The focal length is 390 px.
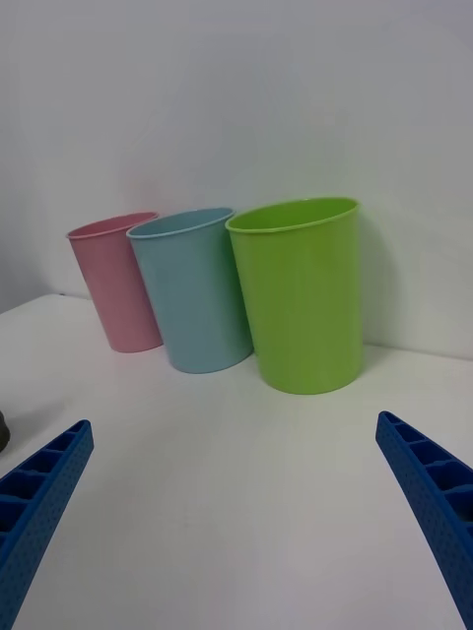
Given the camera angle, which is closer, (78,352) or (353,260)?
(353,260)

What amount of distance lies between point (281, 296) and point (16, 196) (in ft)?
2.884

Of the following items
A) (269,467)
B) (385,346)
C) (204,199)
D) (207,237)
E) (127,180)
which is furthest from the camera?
(127,180)

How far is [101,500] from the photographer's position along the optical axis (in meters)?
0.411

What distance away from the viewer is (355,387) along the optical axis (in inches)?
19.80

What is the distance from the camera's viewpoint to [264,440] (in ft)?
1.467

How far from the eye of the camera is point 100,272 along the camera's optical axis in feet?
2.113

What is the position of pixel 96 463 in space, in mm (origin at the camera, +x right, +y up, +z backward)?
(-164, -175, -463)

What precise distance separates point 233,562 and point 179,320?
1.073 ft

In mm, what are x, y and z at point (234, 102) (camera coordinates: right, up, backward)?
(2, 305, -544)

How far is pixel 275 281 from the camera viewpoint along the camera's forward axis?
444 mm

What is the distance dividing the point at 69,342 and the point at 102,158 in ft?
1.233

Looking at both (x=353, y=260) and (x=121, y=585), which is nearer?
(x=121, y=585)

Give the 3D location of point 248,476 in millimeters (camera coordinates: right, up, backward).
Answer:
(17, -166, -403)

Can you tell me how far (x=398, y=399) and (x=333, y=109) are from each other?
0.363 metres

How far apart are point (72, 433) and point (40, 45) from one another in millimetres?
858

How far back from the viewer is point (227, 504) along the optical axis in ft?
1.235

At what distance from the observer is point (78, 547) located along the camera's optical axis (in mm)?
364

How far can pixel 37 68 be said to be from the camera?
749 mm

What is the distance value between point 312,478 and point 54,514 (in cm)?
31.6

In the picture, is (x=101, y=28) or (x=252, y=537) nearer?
(x=252, y=537)

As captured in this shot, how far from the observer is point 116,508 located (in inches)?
15.66

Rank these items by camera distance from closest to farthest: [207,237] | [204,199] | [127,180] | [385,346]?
[207,237] < [385,346] < [204,199] < [127,180]
